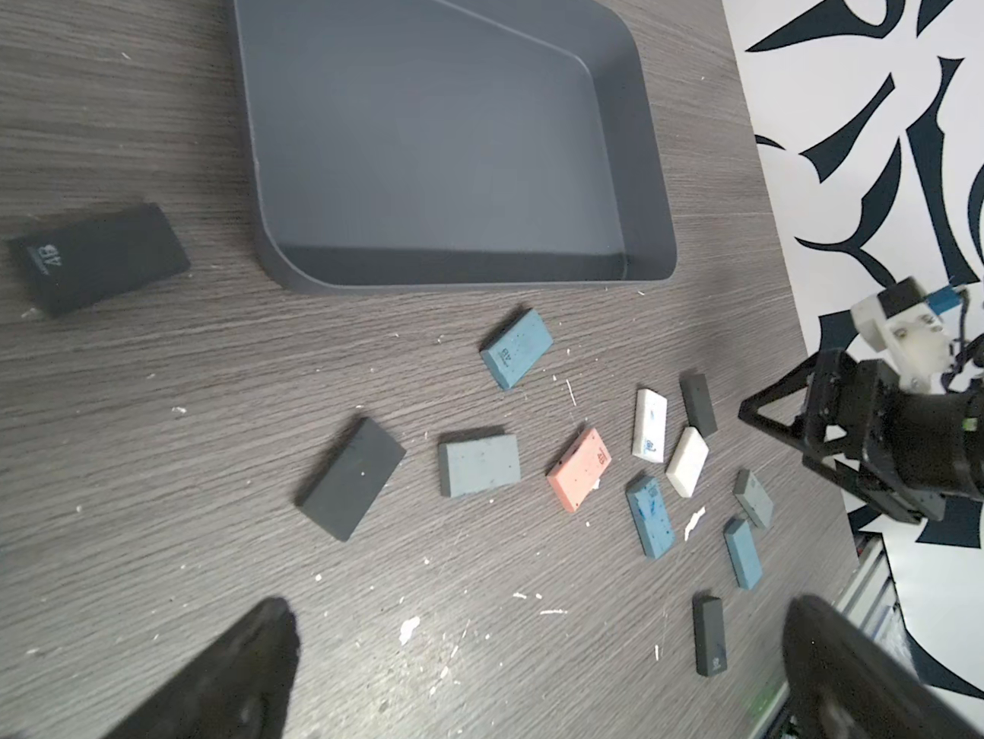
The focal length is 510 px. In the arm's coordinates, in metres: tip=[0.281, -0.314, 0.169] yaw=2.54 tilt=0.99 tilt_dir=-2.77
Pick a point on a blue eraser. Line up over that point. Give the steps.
Blue eraser: at (525, 343)
Going straight down, the gripper lands at: (281, 562)
Gap right in the picture ≈ 0.117 m
Gap up in the picture ≈ 0.107 m
Picture right, in the arm's axes = (cos(yaw), sin(yaw)) = (cos(2.54), sin(2.54)) = (-0.824, 0.566)
Picture up, in the arm's axes = (-sin(yaw), cos(yaw)) = (-0.566, -0.824)
Move = gap right × picture right + gap up × picture up = 0.117 × (-0.824, 0.566) + 0.107 × (-0.566, -0.824) = (-0.157, -0.022) m
Target = tip + move = (0.281, -0.314) + (-0.157, -0.022) = (0.124, -0.336) m
Distance to move = √((-0.157)² + (-0.022)²) = 0.159 m
Lined up to begin with (within 0.02 m)? 0.159 ≥ 0.02, so no
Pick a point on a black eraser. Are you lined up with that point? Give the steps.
Black eraser: at (88, 260)
Going straight down, the gripper lands at: (281, 562)
Gap right in the picture ≈ -0.080 m
Gap up in the picture ≈ 0.098 m
Picture right, in the arm's axes = (cos(yaw), sin(yaw)) = (cos(2.54), sin(2.54)) = (-0.824, 0.566)
Picture up, in the arm's axes = (-sin(yaw), cos(yaw)) = (-0.566, -0.824)
Move = gap right × picture right + gap up × picture up = -0.080 × (-0.824, 0.566) + 0.098 × (-0.566, -0.824) = (0.010, -0.126) m
Target = tip + move = (0.281, -0.314) + (0.010, -0.126) = (0.291, -0.440) m
Distance to move = √(0.010² + (-0.126)²) = 0.126 m
Lined up (within 0.02 m)? 0.126 ≥ 0.02, so no
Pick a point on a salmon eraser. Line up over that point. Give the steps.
Salmon eraser: at (575, 476)
Going straight down, the gripper lands at: (281, 562)
Gap right in the picture ≈ 0.160 m
Gap up in the picture ≈ 0.037 m
Picture right, in the arm's axes = (cos(yaw), sin(yaw)) = (cos(2.54), sin(2.54)) = (-0.824, 0.566)
Picture up, in the arm's axes = (-sin(yaw), cos(yaw)) = (-0.566, -0.824)
Move = gap right × picture right + gap up × picture up = 0.160 × (-0.824, 0.566) + 0.037 × (-0.566, -0.824) = (-0.153, 0.060) m
Target = tip + move = (0.281, -0.314) + (-0.153, 0.060) = (0.128, -0.254) m
Distance to move = √((-0.153)² + 0.060²) = 0.164 m
Lined up to begin with (within 0.02 m)? 0.164 ≥ 0.02, so no
